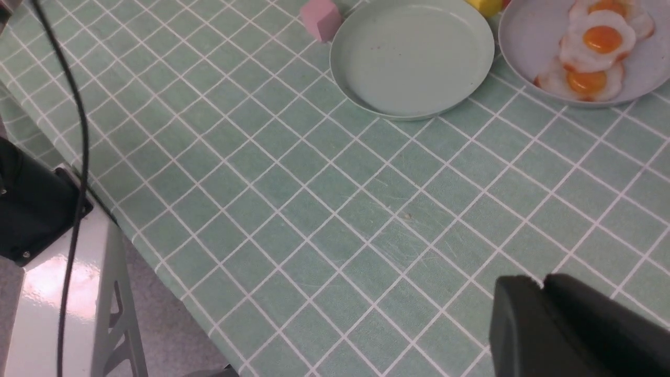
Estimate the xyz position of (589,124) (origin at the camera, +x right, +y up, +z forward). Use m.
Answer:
(0.254, 0.075, 0.496)

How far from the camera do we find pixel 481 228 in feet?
1.523

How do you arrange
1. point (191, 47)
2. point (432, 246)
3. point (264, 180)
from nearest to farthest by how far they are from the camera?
point (432, 246) < point (264, 180) < point (191, 47)

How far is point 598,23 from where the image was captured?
20.74 inches

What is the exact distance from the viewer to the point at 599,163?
0.475 m

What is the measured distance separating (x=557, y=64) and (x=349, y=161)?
0.823 ft

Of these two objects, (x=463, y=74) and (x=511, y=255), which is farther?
(x=463, y=74)

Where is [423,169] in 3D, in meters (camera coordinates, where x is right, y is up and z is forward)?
(0.083, 0.029, 0.503)

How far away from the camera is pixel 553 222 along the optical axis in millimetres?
456

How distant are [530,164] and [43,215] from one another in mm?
505

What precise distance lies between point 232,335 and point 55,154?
35.3cm

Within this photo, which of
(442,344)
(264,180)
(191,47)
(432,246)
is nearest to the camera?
(442,344)

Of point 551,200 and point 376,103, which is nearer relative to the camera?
point 551,200

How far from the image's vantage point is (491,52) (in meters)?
0.536

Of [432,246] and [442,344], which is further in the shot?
[432,246]

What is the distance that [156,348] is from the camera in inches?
47.68

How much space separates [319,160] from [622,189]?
305 mm

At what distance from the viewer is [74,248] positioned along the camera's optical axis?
1.713ft

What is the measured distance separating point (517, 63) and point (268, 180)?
30.8 centimetres

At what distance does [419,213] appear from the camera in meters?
0.481

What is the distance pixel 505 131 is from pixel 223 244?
0.323m

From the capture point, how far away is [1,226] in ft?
1.536

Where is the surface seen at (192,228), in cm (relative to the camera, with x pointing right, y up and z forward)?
(-16.6, -3.4, 51.6)
